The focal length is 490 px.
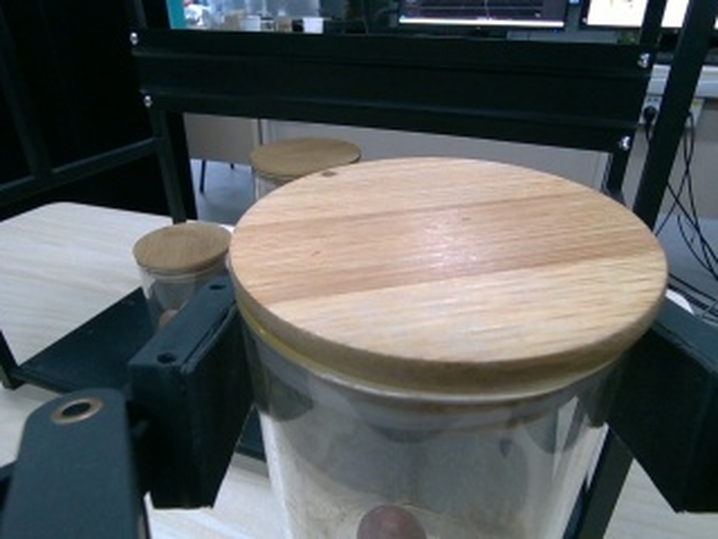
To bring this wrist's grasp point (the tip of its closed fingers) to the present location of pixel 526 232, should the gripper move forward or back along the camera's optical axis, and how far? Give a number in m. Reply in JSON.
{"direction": "back", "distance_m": 0.038}

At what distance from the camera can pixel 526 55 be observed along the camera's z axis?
0.311 meters

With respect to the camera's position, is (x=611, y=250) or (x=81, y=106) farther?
(x=81, y=106)

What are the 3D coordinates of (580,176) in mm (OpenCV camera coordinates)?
(718, -302, 1554)

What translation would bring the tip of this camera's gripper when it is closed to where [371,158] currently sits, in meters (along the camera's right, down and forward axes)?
(0.034, -0.416, 1.685)

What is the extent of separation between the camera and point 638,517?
0.261 meters

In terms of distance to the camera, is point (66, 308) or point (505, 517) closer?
point (505, 517)

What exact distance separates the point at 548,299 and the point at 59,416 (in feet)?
0.210

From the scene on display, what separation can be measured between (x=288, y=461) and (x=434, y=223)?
43 mm

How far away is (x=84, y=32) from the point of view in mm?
1404

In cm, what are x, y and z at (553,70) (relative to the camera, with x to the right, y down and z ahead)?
(12.6, -12.8, 31.0)

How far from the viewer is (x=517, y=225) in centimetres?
7.6

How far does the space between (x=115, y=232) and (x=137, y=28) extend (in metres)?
0.277

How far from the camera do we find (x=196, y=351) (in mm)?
71

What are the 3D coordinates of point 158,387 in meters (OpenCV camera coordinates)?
(-0.028, 0.016, 0.068)

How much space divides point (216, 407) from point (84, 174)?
0.371m

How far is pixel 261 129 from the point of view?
1.703m

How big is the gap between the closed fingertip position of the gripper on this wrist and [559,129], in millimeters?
267

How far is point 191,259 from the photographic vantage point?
33.4cm

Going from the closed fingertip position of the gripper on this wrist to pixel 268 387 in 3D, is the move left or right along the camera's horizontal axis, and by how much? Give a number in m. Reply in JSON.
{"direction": "left", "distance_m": 0.026}

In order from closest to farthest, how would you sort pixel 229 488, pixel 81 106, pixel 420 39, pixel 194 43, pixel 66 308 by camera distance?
pixel 229 488 → pixel 420 39 → pixel 194 43 → pixel 66 308 → pixel 81 106

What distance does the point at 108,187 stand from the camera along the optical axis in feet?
5.225

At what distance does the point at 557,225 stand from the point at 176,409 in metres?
0.063

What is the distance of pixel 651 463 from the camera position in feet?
0.250

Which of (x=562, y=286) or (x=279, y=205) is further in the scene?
(x=279, y=205)

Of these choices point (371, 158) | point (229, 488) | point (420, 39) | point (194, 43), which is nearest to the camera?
point (229, 488)

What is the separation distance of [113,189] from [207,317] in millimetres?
1719
